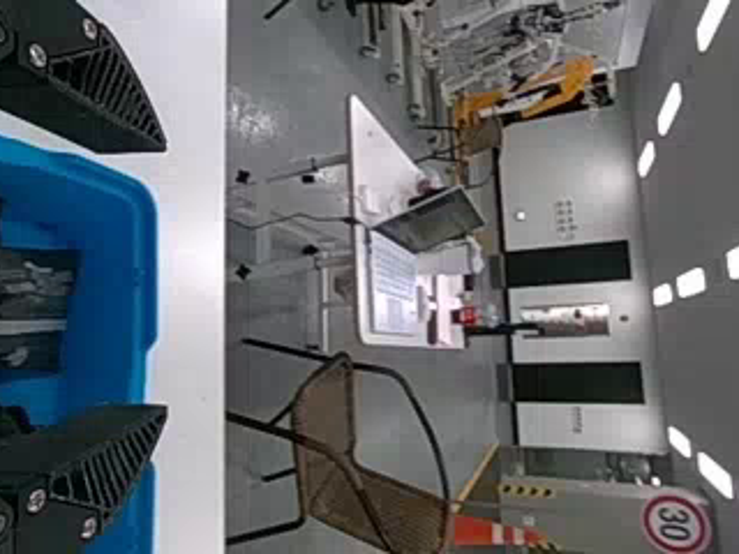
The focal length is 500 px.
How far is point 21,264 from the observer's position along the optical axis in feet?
0.960

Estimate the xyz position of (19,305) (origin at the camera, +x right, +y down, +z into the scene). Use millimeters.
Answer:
(-203, 17, 278)

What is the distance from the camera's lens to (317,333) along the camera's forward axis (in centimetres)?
241.7

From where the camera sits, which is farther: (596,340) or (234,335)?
(596,340)

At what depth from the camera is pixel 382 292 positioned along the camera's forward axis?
121.8 centimetres

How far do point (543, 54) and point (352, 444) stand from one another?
15.092ft

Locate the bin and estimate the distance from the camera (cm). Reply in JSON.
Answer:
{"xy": [109, 278], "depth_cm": 35.8}

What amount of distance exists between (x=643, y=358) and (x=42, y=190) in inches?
312.24

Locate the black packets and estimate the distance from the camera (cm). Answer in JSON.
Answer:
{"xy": [1, 287], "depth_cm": 27.3}

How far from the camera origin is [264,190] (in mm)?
1354

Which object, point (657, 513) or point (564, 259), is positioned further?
point (564, 259)

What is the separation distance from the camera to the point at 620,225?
7131mm

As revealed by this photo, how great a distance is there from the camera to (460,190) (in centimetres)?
113.4

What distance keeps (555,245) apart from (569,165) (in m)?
1.172

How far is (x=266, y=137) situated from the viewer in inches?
86.46

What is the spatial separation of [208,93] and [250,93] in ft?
5.478

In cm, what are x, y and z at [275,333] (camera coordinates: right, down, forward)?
(-40.1, 24.1, 212.1)

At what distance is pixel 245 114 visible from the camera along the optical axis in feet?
6.779

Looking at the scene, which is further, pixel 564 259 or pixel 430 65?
pixel 564 259
